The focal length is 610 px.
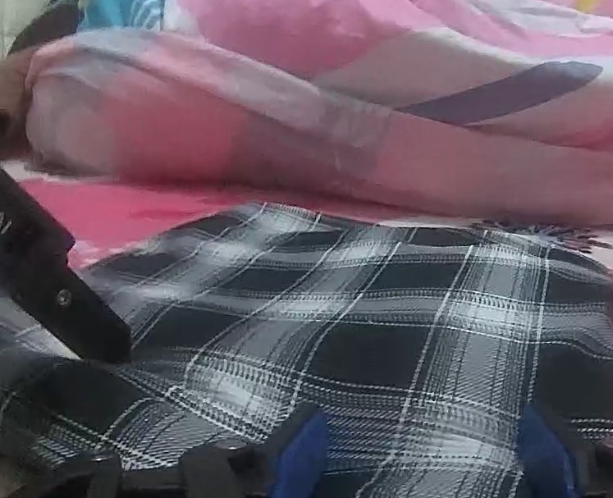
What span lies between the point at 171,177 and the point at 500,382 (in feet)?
2.018

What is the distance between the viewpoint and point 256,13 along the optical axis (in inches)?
24.37

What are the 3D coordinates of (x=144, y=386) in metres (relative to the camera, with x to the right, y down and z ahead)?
(-0.047, 0.038, 0.166)

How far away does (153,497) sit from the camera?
8.5 cm

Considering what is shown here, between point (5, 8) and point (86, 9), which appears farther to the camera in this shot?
point (5, 8)

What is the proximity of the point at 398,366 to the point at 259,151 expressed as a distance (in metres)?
0.499

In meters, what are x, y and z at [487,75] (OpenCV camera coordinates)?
(0.160, -0.160, 0.526)

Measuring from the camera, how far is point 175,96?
65.3cm

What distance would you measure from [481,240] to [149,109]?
50.5cm

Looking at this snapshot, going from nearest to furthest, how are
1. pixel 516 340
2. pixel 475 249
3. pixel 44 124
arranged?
pixel 516 340 < pixel 475 249 < pixel 44 124

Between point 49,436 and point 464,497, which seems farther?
point 49,436

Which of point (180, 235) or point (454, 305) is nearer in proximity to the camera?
point (454, 305)

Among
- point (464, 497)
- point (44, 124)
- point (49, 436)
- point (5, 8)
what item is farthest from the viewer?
point (5, 8)

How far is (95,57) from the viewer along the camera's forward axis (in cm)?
71.1

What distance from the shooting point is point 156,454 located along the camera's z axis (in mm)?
139

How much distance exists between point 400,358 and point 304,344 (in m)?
0.031

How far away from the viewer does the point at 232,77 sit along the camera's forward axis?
0.623m

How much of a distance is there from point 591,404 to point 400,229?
0.157 metres

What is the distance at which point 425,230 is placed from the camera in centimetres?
29.1

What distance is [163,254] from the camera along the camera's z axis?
0.944ft

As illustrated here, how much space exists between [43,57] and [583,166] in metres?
0.723

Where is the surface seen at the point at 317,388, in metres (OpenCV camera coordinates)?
(0.002, 0.038, 0.165)

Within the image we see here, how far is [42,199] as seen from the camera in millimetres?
586
